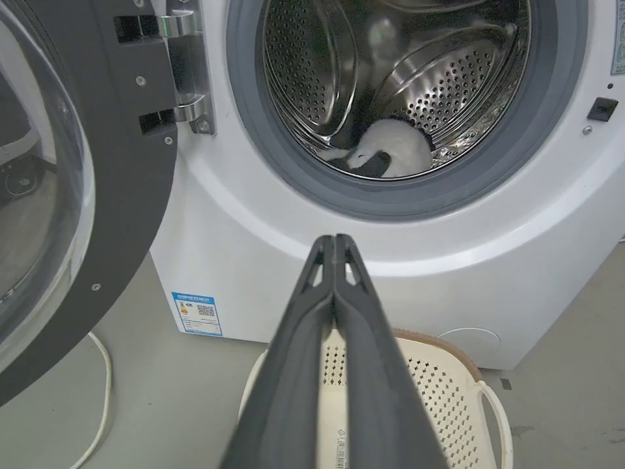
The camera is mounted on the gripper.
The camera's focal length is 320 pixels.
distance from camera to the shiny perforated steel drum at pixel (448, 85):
0.657 m
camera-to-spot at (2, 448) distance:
0.483 m
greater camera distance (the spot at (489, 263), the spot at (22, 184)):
the spot at (489, 263)
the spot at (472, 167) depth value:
0.388 m
